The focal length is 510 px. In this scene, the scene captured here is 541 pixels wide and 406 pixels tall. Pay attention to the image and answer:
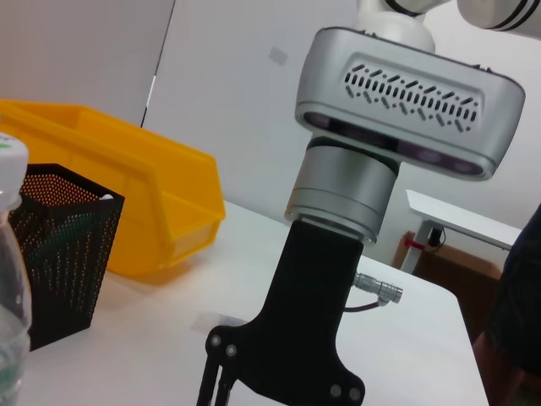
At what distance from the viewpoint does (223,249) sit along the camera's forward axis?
661 mm

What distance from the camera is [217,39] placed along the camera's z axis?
85.6 centimetres

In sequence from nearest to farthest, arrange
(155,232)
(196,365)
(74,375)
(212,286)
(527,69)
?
(74,375) < (196,365) < (155,232) < (212,286) < (527,69)

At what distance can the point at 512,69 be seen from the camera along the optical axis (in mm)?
2445

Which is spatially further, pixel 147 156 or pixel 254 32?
pixel 254 32

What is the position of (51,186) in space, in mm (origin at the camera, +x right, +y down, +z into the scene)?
(-164, -14, 399)

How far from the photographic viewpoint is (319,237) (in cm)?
24.3

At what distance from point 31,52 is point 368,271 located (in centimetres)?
52.8

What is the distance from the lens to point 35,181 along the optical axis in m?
0.39

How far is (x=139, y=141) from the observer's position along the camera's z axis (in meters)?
0.60

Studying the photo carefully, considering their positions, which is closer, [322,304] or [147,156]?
[322,304]

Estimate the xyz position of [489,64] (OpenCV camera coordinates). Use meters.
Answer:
(1.056, -0.663, 2.453)

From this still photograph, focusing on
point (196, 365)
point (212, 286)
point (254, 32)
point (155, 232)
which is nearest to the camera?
point (196, 365)

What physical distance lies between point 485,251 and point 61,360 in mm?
2741

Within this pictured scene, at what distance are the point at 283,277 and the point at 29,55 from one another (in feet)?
1.56

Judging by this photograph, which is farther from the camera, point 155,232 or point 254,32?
point 254,32

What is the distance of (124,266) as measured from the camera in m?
0.49

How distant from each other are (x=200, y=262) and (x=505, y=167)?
7.648ft

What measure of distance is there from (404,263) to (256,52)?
1.56m

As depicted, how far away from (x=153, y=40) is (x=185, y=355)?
0.59 metres

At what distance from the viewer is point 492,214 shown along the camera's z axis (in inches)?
102.68

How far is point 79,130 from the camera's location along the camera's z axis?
61.1 cm

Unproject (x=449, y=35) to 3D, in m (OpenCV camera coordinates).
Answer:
(0.869, -0.799, 2.452)
